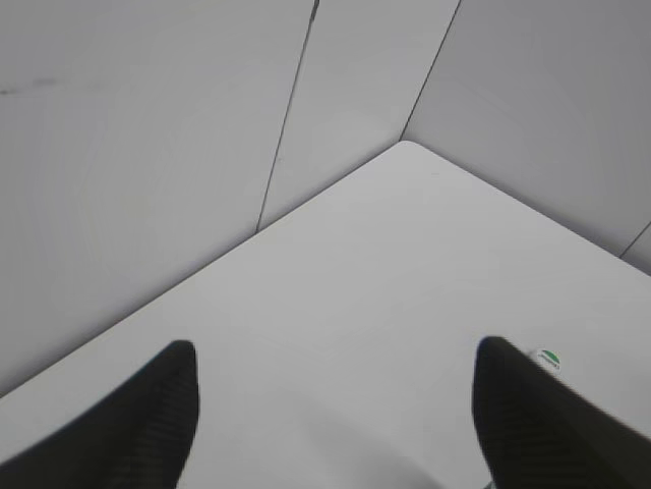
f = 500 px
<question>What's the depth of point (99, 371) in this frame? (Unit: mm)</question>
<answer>406 mm</answer>
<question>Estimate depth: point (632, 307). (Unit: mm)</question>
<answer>674 mm</answer>
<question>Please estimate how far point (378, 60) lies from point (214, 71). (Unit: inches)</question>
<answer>11.5 in</answer>
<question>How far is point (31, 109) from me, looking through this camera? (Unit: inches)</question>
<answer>10.7 in</answer>
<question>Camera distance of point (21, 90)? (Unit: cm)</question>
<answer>26.2 cm</answer>
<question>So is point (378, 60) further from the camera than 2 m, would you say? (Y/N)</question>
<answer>N</answer>
